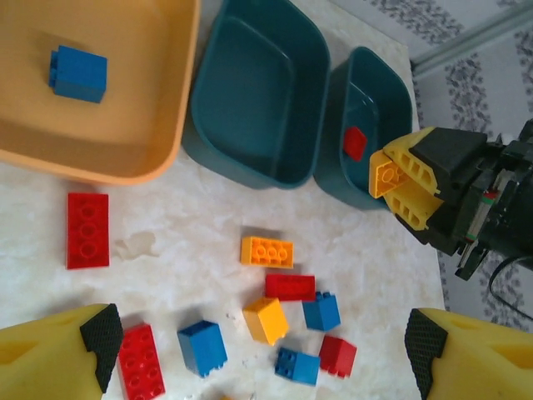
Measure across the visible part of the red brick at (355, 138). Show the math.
Real size ≈ 5.3 cm
Opposite edges: (353, 158), (357, 126)
Size in the image = √((357 - 353)² + (158 - 126)²) = 32 px
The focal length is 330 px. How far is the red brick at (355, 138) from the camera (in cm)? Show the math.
Depth = focal length × real size / size in the image = 330 × 5.3 / 32 = 54.7 cm
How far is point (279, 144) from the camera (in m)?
0.45
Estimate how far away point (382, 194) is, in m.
0.28
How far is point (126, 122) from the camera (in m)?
0.33
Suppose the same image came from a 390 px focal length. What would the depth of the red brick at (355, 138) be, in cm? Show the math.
Depth = focal length × real size / size in the image = 390 × 5.3 / 32 = 64.6 cm
